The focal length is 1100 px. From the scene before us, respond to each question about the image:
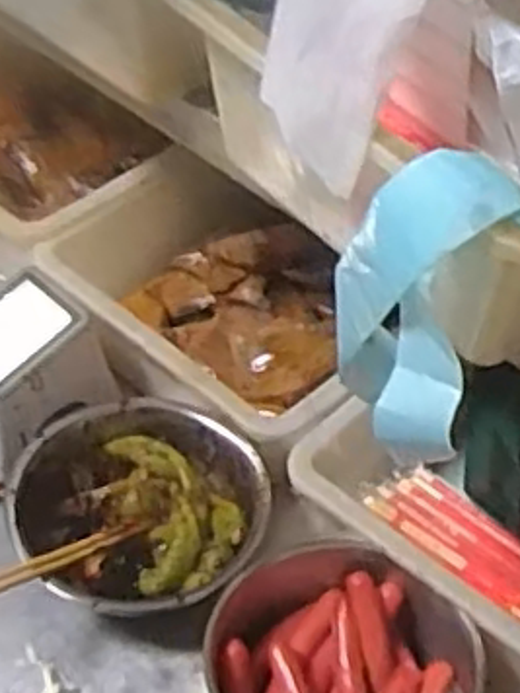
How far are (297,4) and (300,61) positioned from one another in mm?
26

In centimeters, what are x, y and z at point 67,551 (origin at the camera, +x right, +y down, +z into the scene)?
(-14.3, 15.3, 81.4)

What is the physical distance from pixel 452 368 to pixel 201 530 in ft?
1.15

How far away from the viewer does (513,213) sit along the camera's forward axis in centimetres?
47.0

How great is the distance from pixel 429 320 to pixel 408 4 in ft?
0.46

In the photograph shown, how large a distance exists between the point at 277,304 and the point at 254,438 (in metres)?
0.19

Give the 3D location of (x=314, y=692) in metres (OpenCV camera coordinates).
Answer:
(0.036, 0.232, 0.724)

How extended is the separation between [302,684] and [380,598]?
7.7 centimetres

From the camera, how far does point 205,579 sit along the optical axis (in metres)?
0.79

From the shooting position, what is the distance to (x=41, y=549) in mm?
817

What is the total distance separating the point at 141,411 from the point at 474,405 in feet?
0.84

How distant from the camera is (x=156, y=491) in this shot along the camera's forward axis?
2.731ft

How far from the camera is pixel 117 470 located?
2.763 feet

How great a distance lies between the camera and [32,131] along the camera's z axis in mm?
1134

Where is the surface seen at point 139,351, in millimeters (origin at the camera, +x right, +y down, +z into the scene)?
(-92, 4, 848)

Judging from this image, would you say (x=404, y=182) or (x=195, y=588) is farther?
(x=195, y=588)

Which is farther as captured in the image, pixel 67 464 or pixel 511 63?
pixel 67 464

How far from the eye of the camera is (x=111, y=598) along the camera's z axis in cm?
79.6

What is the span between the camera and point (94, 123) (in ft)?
3.74

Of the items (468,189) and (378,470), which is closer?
(468,189)

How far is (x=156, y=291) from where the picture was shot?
95.4 centimetres
